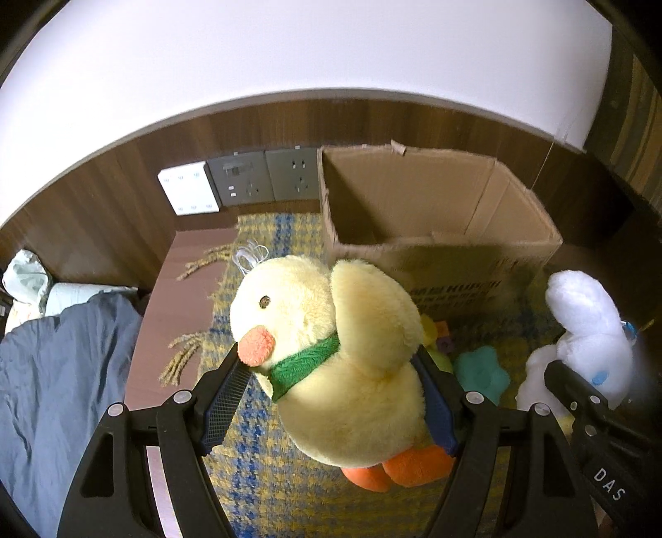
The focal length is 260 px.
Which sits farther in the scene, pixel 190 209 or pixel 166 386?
pixel 190 209

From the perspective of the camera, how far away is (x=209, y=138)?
24.9 centimetres

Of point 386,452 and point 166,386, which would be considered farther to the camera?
point 166,386

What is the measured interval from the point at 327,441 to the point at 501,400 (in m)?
0.274

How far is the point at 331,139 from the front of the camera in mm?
293

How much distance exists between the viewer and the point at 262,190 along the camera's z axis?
1.082 feet

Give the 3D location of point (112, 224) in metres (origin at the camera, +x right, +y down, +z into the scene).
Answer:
(-0.376, -0.096, 0.321)

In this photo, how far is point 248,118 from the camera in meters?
0.247

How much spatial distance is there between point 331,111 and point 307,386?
0.306 meters

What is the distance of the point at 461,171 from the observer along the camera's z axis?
28.4 cm

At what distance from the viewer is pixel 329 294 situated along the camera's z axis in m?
0.100

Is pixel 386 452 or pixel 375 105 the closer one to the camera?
pixel 386 452

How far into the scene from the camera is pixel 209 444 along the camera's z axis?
0.062 m

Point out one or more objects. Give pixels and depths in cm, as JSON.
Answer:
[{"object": "open box", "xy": [434, 223], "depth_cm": 35.6}, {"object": "rug", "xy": [265, 488], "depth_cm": 19.2}, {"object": "yellow duck", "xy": [344, 352], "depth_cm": 9.1}]

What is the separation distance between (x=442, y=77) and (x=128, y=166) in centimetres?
47.1

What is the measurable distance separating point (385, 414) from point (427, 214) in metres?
0.324

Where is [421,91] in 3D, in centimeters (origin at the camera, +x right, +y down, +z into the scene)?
(13.4, -26.7, 27.2)

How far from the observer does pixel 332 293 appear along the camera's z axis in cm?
9.9
